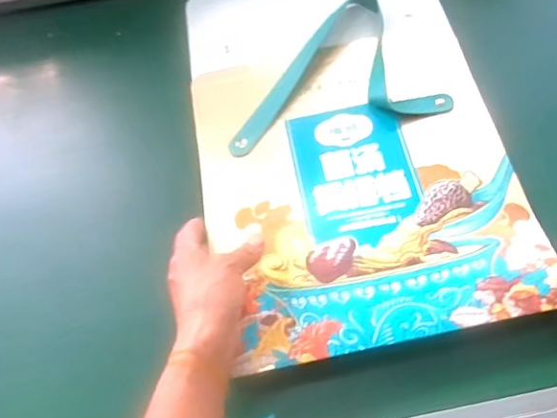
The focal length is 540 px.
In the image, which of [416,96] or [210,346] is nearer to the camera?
[210,346]

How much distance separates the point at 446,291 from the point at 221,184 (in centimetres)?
23.7

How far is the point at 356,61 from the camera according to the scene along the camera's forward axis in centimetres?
58.1

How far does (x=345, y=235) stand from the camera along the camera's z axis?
475mm

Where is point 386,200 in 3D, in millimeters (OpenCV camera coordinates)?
(104, -6, 500)

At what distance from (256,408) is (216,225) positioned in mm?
234

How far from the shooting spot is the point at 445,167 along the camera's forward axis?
509 millimetres

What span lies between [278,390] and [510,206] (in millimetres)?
329

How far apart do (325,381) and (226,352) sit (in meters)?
0.267

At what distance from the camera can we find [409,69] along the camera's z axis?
22.33 inches

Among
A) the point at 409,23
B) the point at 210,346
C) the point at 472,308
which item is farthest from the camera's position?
the point at 409,23

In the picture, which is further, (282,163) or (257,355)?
(282,163)

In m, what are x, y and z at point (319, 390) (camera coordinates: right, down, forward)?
(0.050, 0.216, 0.616)

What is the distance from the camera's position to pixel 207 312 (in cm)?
38.3

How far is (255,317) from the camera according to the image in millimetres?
441

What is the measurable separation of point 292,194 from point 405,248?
0.122 m

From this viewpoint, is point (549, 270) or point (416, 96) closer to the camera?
point (549, 270)

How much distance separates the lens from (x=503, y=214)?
0.466 meters

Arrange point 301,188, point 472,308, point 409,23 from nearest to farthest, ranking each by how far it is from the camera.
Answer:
point 472,308, point 301,188, point 409,23

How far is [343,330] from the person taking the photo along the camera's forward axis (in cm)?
42.1

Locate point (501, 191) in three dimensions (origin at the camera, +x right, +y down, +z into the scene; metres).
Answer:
(0.208, -0.016, 0.479)

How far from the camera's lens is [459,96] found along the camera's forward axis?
0.544 metres

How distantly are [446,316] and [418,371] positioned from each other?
0.225m
